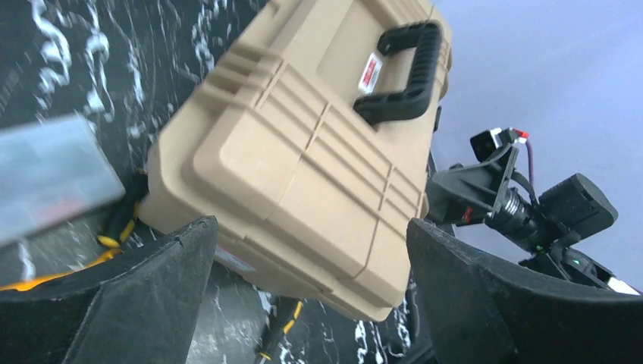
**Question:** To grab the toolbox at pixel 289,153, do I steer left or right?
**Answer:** Left, as far as I can tell.

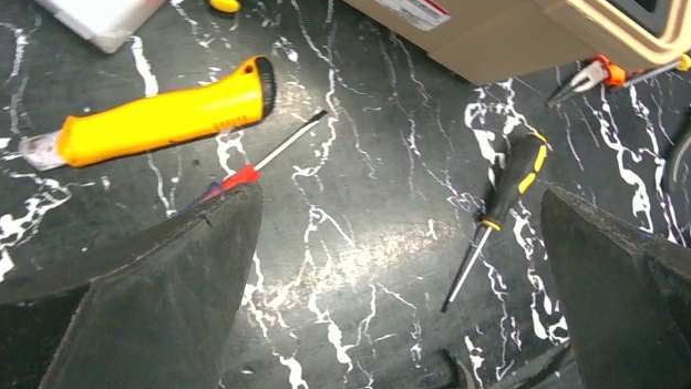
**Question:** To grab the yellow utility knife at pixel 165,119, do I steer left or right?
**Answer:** Left, as far as I can tell.

